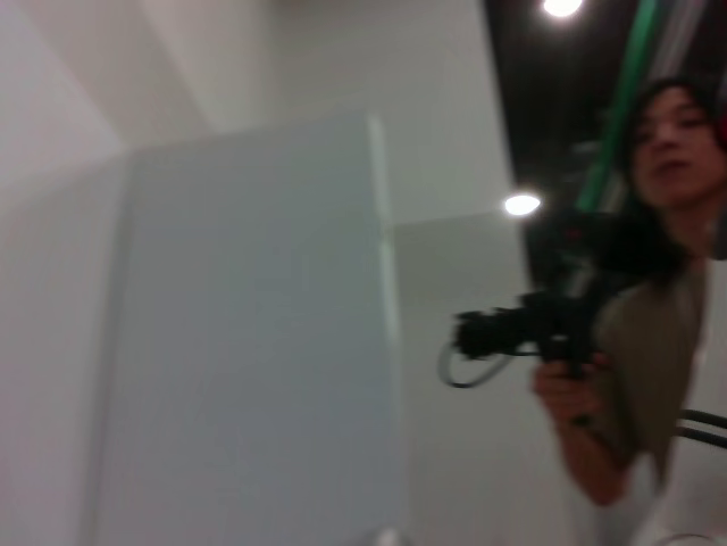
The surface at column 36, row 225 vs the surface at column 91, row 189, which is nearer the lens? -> The surface at column 36, row 225 is the nearer one.
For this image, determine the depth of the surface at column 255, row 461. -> It's 856 millimeters away.
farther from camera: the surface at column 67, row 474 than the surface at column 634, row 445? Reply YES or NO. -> NO
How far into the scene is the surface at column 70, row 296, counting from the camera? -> Somewhere near 882 millimeters.
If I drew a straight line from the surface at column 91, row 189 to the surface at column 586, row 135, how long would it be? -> Straight line: 3912 millimeters.
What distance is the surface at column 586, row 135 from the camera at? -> About 4360 millimeters.
